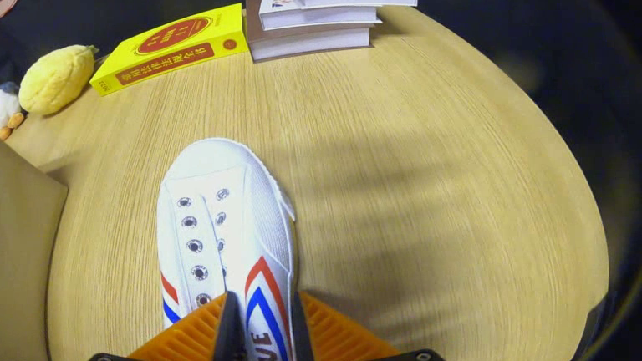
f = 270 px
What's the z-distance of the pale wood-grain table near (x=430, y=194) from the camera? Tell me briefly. 18.9 cm, roughly.
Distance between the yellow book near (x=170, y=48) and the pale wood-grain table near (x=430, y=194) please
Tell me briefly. It comes to 38.7 cm.
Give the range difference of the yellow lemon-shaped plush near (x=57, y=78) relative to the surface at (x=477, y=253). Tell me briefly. Estimated 11.5 cm.
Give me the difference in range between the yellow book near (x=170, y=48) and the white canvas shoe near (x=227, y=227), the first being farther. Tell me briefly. Roughly 16.9 cm farther from the camera.
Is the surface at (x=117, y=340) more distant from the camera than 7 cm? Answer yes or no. Yes.
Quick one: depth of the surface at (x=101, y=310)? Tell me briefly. Roughly 14.0 cm.
